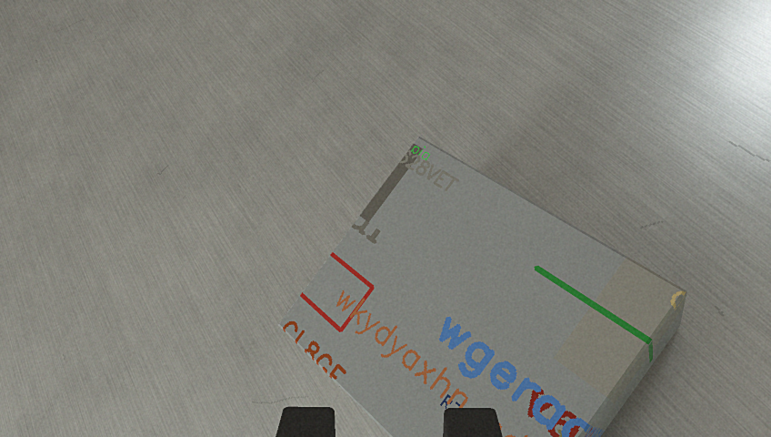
Pixel [444, 71]: how do the jaws need to move on all three axes to get there? Tell me briefly. Answer: It needs 26 millimeters to the right, 43 millimeters up and 201 millimeters forward.
Left or right of the gripper: pixel [137, 164]? Tell me briefly. Answer: Left, judging by the image.
How should I move, left or right, to get my gripper in line with the box at [480, 309]? Tell me briefly. Answer: Looks like right.
